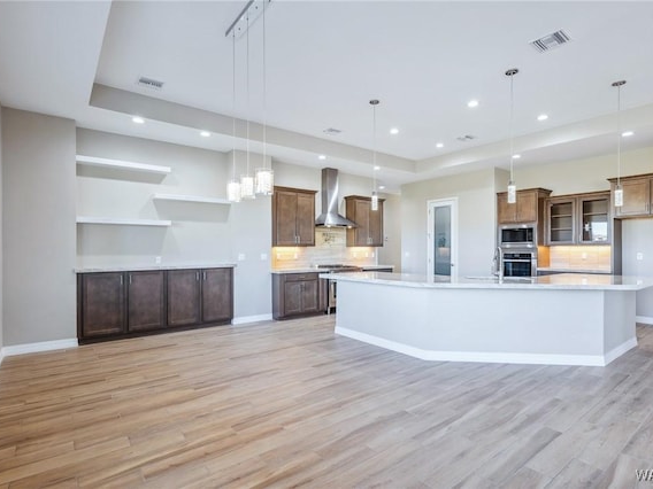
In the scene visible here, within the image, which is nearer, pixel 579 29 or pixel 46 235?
pixel 579 29

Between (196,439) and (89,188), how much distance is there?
14.0 feet

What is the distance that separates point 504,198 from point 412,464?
20.5 ft

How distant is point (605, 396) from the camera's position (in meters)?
3.09

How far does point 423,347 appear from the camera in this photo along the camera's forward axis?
416 cm

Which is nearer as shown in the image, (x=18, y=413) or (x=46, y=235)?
(x=18, y=413)

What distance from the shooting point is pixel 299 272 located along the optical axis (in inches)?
260

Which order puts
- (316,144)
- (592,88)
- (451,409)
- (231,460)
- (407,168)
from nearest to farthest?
(231,460) < (451,409) < (592,88) < (316,144) < (407,168)

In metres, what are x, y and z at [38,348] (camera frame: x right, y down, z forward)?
(-3.51, 1.27, 4.55)

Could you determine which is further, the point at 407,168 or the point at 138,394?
the point at 407,168

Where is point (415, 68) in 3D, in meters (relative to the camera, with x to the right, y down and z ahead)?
(0.95, -1.87, 3.89)

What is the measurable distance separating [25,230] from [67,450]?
3.23 meters

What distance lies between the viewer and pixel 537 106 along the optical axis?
4823mm

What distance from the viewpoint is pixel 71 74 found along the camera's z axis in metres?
3.60

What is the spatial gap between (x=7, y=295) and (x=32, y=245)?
2.08 ft

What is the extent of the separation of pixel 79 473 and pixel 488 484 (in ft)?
7.48

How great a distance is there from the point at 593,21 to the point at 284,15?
2596 mm

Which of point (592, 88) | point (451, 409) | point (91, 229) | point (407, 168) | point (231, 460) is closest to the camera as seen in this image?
point (231, 460)

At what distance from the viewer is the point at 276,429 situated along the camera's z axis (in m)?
2.60

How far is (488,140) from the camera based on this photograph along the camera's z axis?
6.37 m

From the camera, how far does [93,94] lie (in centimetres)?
433

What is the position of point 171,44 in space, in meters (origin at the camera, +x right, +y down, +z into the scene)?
(-1.45, -1.88, 3.48)

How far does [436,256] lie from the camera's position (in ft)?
26.8
